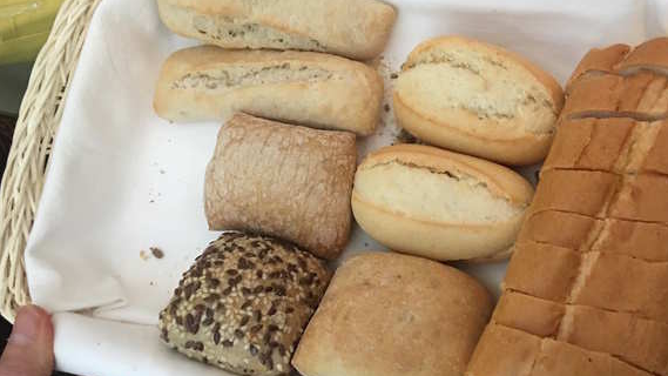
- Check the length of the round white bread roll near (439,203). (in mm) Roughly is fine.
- ~85 millimetres
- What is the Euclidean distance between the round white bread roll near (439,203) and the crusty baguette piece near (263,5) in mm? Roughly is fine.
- ~149 millimetres
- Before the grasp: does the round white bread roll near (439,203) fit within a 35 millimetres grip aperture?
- no
